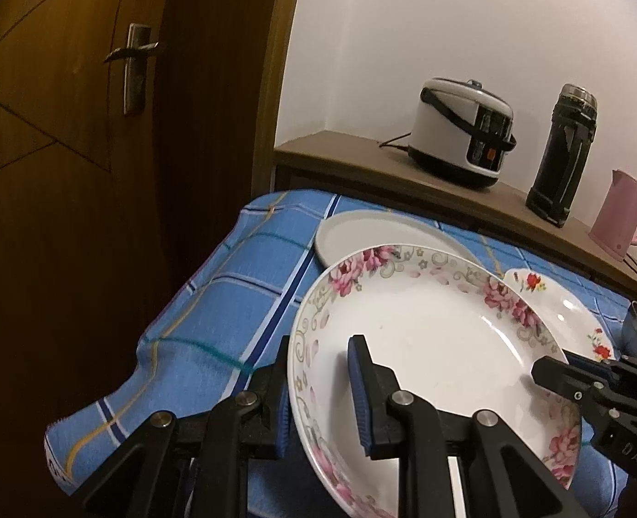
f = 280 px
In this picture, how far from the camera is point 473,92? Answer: 383 millimetres
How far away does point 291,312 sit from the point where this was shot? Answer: 204 millimetres
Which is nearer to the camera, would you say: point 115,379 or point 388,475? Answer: point 388,475
